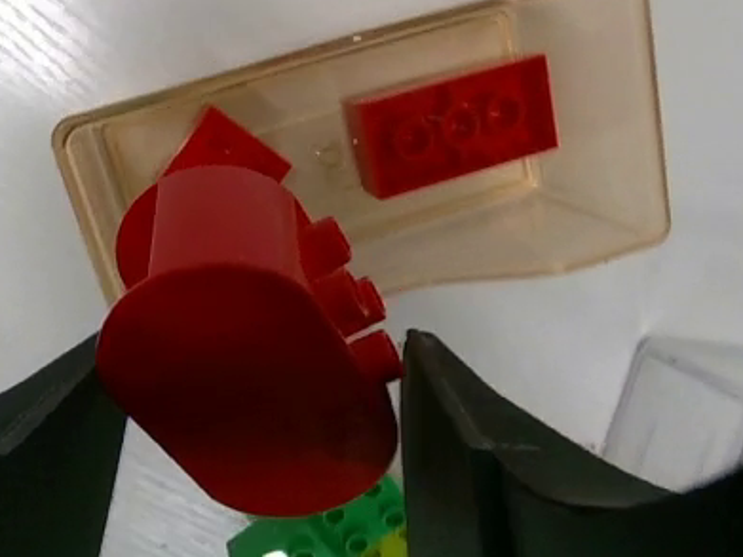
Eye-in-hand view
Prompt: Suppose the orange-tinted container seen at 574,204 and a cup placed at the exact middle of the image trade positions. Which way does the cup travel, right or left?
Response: Right.

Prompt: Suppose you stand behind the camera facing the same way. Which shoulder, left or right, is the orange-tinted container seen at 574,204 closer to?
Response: Right.

